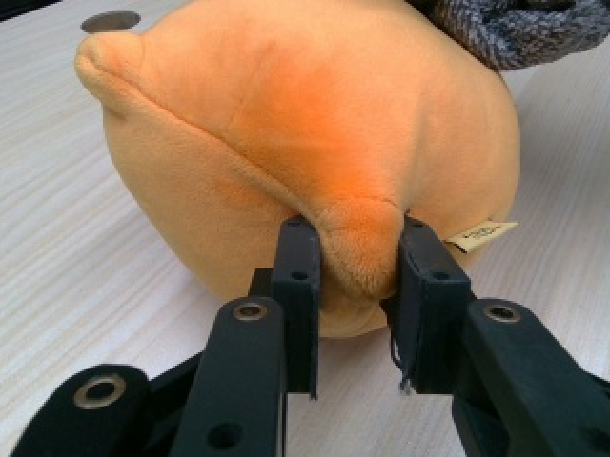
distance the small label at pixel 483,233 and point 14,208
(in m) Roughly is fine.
0.22 m
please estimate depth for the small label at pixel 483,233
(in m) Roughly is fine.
0.12 m
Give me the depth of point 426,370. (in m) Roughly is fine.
0.08 m
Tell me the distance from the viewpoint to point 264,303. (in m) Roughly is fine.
0.07 m
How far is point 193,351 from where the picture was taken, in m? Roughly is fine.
0.16 m
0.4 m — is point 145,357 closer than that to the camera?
yes
